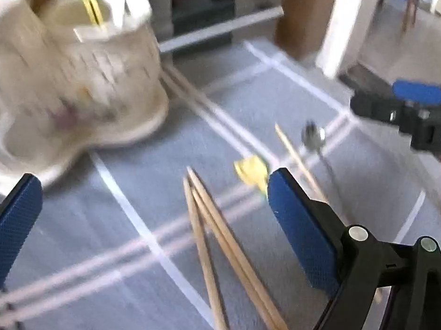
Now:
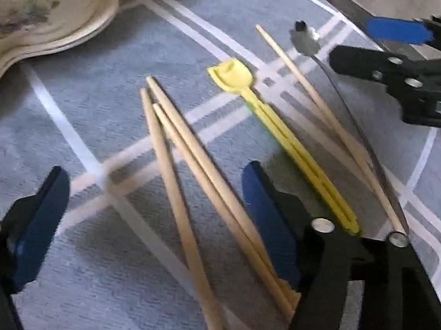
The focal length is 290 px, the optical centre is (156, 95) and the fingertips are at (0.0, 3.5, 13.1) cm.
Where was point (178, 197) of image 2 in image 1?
[206, 258]
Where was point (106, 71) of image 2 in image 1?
[156, 161]
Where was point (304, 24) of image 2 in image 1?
[313, 126]
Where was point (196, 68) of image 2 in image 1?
[225, 162]
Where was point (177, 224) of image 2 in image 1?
[204, 277]
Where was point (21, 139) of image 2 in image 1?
[88, 208]
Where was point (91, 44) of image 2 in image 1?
[143, 136]
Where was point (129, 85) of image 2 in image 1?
[174, 173]
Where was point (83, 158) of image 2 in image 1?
[137, 226]
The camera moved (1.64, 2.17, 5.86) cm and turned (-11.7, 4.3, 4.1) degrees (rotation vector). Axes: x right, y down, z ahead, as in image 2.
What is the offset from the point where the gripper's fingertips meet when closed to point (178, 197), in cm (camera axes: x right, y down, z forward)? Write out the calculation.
Same point in image 1: (206, 258)
Lens distortion: too large to triangulate
Depth ≈ 13.6 cm
Right of the camera ≈ 1.1 cm
Down from the camera ≈ 5.0 cm
Offset = (right, down, depth) − fingertips = (1.1, 5.0, 13.6) − (0.0, 3.5, 13.1) = (1.1, 1.5, 0.5) cm
Is that point where the fingertips would close? maybe
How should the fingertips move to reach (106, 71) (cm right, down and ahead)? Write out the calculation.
Same point in image 1: (156, 161)
Lens distortion: small
With the camera's turn undone = (156, 161) rotated by (11.7, -4.3, -4.1) degrees = (137, 101)
Disparity in x = 137 − 106 = 31 px
Pixels from centre = 137 − 156 = -19 px
Depth = (focal length × move right − pixels from centre × move ahead) / disparity = (290 × 1.64 − (-19) × 5.86) / 31 = (475.6 − (-111.34)) / 31 = 586.94 / 31 = 18.9 cm
Right of the camera = (x − centre x) × depth / focal length = (106 − 156) × 18.9 / 290 = -3.3 cm
Down from the camera = (y − centre y) × depth / focal length = (71 − 95) × 18.9 / 290 = -1.6 cm
Offset = (right, down, depth) − fingertips = (-3.3, -1.6, 18.9) − (0.0, 3.5, 13.1) = (-3.3, -5.1, 5.8) cm
Is that point where the fingertips would close? no
